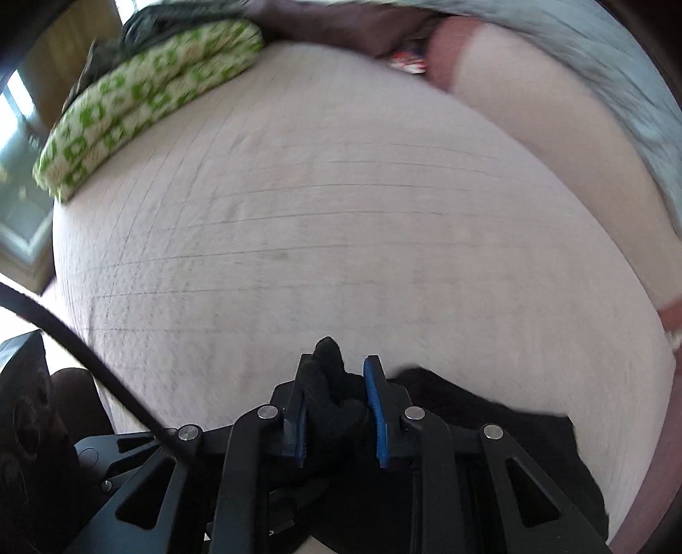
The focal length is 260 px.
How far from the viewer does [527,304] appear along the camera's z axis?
0.198 meters

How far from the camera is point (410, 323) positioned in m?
0.195

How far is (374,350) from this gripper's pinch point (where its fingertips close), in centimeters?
6.3

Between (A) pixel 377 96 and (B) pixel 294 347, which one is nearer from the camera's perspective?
(B) pixel 294 347

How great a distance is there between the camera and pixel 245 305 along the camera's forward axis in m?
0.196

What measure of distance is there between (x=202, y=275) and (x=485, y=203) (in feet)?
0.949

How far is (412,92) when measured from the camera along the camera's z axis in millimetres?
328

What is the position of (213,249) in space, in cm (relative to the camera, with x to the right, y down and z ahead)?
(-11.0, -3.9, 21.4)

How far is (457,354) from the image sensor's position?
0.608ft

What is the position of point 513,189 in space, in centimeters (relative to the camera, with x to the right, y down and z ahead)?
(21.6, -12.7, 24.9)

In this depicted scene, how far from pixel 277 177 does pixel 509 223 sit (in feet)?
0.823

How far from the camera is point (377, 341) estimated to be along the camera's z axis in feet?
0.622

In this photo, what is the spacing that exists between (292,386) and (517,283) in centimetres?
22.3

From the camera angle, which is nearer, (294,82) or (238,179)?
(238,179)

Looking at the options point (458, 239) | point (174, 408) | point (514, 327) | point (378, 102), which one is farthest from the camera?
point (378, 102)

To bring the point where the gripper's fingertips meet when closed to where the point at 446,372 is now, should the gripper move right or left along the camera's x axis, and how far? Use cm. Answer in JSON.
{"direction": "right", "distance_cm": 8.2}

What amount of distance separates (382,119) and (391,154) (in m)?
0.081

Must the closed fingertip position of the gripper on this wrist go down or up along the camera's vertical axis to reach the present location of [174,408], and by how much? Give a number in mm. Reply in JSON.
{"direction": "down", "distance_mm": 54}

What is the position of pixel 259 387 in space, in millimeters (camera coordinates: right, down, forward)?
(-55, 67, 174)

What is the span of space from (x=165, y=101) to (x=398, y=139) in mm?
395

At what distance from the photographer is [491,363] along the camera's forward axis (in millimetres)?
181

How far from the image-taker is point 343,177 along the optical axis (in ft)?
0.807

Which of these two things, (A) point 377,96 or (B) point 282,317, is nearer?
(B) point 282,317

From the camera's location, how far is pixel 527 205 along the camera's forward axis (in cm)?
24.1

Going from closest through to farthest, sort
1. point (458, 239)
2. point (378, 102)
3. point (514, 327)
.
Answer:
1. point (514, 327)
2. point (458, 239)
3. point (378, 102)

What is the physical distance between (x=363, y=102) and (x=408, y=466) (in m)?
0.409

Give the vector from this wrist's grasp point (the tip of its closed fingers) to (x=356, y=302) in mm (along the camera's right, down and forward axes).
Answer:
(14, -30, 71)
